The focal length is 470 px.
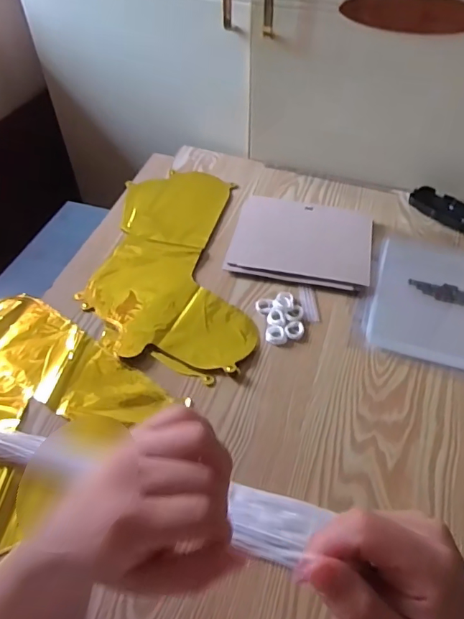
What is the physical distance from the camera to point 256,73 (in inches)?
30.30

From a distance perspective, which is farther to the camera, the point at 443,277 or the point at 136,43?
the point at 136,43

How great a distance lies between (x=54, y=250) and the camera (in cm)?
81.0

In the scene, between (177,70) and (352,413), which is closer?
(352,413)

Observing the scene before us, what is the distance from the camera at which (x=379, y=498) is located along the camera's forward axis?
19.76 inches

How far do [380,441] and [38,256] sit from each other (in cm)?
60.7

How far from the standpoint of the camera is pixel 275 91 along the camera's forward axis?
0.782 metres

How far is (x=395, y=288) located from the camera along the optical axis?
0.685 metres

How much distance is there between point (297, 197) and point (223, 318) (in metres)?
0.302

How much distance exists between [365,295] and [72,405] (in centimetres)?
42.5

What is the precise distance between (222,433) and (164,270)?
0.911 feet

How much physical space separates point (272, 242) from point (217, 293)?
0.130m

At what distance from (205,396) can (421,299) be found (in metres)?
0.341

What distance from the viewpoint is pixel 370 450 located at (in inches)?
21.21

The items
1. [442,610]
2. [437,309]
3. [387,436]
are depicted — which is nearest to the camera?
[442,610]

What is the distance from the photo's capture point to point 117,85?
3.775 feet

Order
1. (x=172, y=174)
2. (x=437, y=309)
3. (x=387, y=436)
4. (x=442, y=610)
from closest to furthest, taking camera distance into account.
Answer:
(x=442, y=610) → (x=387, y=436) → (x=437, y=309) → (x=172, y=174)

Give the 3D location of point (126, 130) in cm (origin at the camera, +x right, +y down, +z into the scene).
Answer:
(-27.2, -46.4, 122.1)

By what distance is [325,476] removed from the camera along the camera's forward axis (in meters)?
0.521

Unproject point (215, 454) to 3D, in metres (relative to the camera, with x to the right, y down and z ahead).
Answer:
(-0.008, 0.073, 0.238)

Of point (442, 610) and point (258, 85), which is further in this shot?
point (258, 85)

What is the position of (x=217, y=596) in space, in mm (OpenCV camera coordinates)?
(-14, 270, 445)

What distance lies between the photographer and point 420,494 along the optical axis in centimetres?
50.6
